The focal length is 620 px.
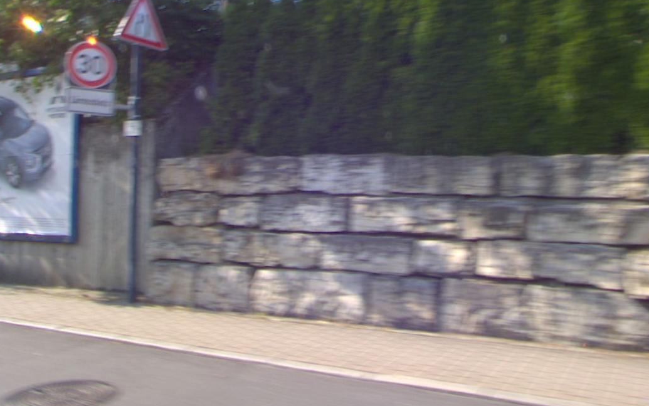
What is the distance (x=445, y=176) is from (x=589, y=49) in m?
2.02

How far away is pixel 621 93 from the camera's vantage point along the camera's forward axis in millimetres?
6476

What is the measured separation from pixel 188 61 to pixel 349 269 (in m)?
5.07

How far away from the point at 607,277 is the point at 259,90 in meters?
4.99

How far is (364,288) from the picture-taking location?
7123mm

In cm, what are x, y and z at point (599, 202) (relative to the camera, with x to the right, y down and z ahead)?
(285, -1, 632)

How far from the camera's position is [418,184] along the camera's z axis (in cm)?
723

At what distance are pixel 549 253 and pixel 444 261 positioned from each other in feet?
3.66

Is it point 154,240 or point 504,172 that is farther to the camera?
point 154,240

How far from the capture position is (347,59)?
808 cm

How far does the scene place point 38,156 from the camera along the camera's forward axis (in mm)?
10305

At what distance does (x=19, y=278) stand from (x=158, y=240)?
3.30 m

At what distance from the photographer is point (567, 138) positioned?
21.8 feet

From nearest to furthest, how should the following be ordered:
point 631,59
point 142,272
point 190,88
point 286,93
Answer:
point 631,59 → point 286,93 → point 142,272 → point 190,88

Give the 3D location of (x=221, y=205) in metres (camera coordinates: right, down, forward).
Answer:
(-1.41, 0.03, 8.46)

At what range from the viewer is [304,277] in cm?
748

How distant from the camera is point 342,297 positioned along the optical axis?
7.25 meters

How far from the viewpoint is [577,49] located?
261 inches

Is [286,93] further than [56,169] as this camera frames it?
No

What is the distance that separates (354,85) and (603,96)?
2955mm

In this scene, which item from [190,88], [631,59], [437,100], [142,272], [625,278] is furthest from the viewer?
[190,88]

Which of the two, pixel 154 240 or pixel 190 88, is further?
pixel 190 88

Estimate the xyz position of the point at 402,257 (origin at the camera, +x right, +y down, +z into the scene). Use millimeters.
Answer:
(896, 596, 7020)
